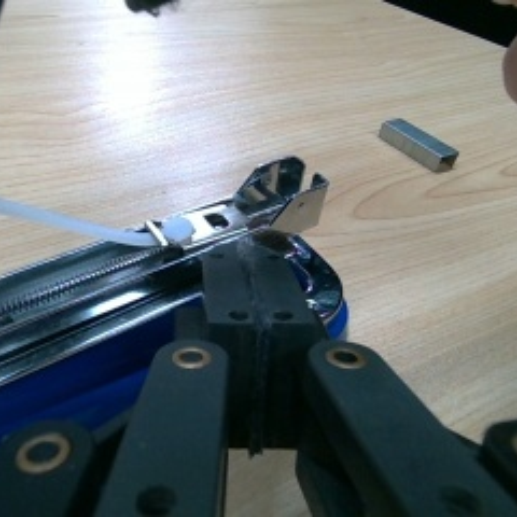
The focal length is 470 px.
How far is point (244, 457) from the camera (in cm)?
10.2
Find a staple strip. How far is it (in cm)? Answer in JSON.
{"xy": [418, 143], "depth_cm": 21.1}
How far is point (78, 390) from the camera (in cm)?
8.8
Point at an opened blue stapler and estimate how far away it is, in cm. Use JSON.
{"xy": [59, 313], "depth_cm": 9.0}
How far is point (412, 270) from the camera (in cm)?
15.6
